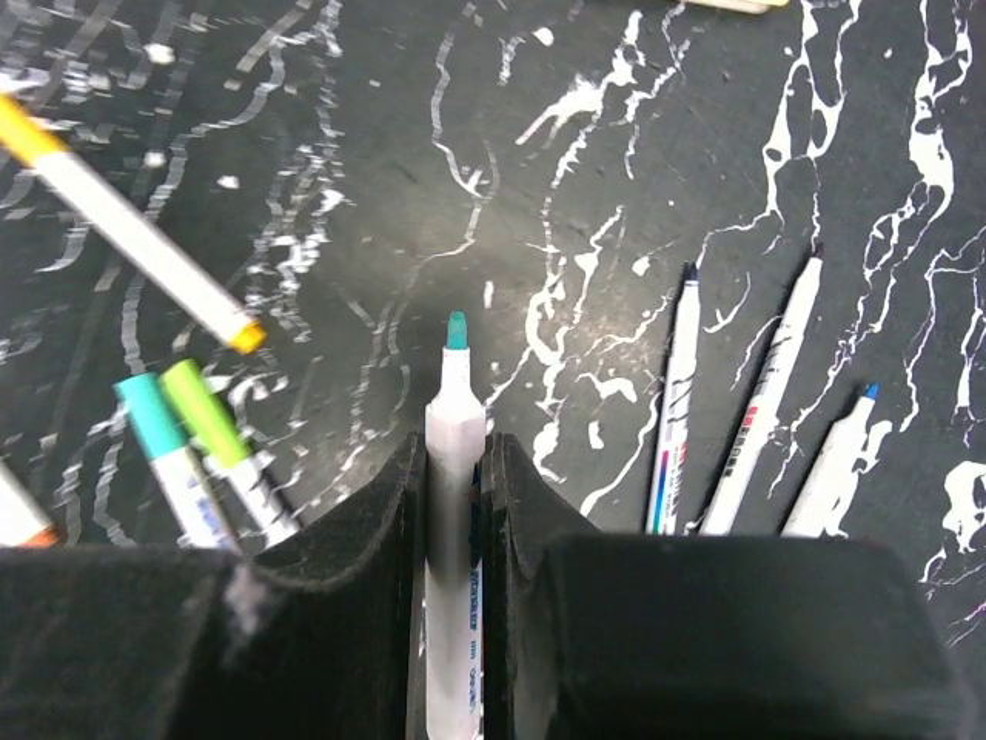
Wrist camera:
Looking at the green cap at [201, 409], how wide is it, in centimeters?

1.4 centimeters

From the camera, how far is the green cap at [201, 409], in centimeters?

21.7 centimeters

